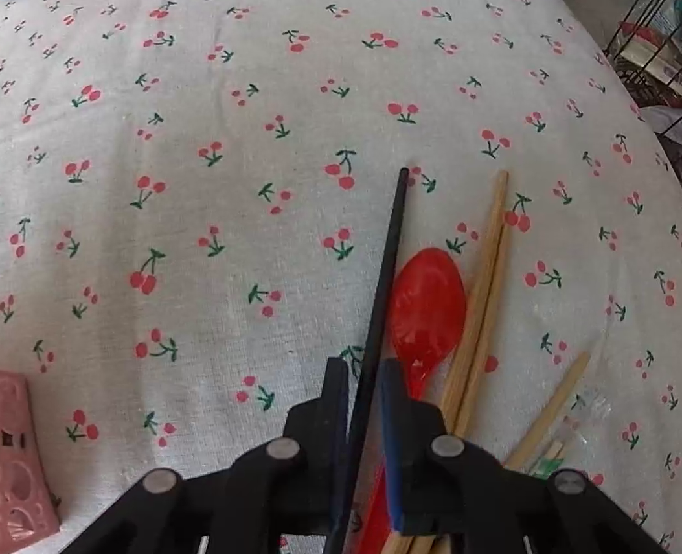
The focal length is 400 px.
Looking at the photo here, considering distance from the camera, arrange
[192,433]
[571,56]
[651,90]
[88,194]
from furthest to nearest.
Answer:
[651,90]
[571,56]
[88,194]
[192,433]

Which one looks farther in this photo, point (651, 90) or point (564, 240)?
point (651, 90)

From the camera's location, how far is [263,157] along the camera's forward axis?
0.153 meters

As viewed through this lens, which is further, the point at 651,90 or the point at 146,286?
the point at 651,90

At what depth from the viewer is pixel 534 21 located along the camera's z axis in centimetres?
18.9

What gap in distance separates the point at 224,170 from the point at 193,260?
0.038m

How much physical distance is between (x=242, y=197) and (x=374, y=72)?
85 mm

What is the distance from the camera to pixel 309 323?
0.137 m

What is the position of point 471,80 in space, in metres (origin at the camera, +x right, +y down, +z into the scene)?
(0.063, -0.096, 0.170)

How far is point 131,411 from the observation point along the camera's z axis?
0.124 meters

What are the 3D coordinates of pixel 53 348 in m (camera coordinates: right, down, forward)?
(-0.115, 0.029, 0.127)

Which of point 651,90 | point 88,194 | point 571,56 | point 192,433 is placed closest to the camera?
point 192,433

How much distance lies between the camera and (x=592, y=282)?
0.478 ft

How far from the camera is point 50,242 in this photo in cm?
13.7

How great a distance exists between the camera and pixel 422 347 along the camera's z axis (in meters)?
0.130

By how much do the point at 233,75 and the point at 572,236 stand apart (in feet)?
0.551

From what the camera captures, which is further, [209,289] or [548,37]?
[548,37]

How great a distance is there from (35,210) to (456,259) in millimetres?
184

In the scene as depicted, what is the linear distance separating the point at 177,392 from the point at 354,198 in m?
0.097

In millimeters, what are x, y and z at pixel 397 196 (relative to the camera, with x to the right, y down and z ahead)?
(21, -31, 150)

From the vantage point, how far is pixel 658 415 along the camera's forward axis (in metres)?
0.129

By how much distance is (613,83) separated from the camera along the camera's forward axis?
0.178 metres

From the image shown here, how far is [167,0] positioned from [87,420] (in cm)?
21.9
